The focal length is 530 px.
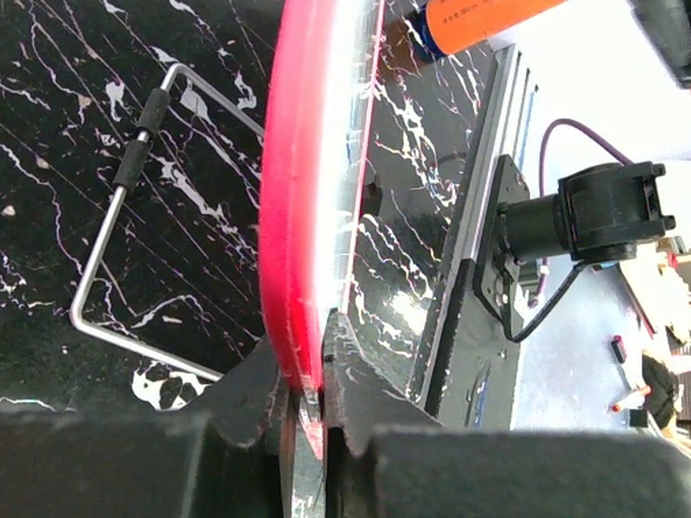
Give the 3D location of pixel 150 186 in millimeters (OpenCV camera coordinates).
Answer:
(-100, -37, 266)

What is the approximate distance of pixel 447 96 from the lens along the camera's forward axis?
21.64 inches

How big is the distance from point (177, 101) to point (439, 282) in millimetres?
277

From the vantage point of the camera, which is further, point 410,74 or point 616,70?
point 616,70

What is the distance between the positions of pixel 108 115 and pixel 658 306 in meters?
1.087

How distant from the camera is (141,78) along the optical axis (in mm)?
271

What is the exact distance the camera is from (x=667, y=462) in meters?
0.034

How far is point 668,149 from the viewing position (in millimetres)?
851

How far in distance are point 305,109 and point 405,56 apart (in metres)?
0.462

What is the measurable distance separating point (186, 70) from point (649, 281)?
3.254ft

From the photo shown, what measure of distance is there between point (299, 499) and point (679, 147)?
0.823m

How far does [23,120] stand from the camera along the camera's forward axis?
0.222 m

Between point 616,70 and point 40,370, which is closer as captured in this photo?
point 40,370

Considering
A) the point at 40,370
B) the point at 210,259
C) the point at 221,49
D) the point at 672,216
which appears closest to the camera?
the point at 40,370

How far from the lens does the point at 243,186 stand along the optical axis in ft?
1.032

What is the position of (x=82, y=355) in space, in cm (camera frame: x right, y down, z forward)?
(-11.5, 4.2, 22.5)

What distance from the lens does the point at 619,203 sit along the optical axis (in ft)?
1.563

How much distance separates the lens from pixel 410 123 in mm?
482

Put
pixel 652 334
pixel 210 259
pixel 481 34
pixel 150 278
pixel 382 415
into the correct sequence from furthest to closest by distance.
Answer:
pixel 652 334 > pixel 481 34 > pixel 210 259 > pixel 150 278 > pixel 382 415

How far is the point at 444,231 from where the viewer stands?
496mm

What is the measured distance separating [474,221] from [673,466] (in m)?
0.517

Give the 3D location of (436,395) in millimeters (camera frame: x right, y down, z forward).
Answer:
(74, 112, 438)

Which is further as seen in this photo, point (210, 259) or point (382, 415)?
point (210, 259)
